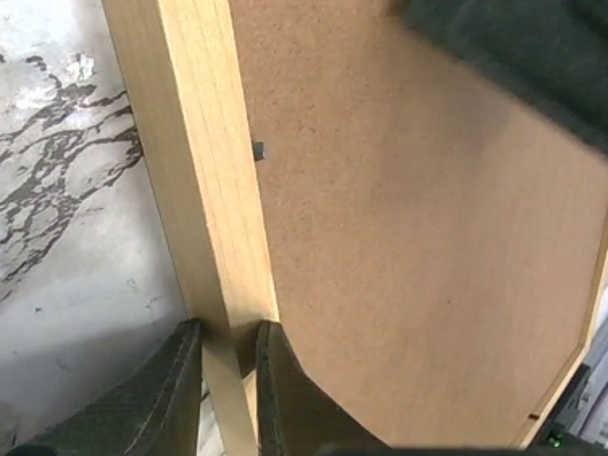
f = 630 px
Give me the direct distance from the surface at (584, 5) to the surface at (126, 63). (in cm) 10.4
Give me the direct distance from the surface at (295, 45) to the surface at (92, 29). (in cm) 4.7
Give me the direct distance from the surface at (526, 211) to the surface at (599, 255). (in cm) 17.5
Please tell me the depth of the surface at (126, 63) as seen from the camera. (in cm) 10.8
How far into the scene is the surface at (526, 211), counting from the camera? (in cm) 29.3
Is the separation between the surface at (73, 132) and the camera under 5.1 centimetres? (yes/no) No.
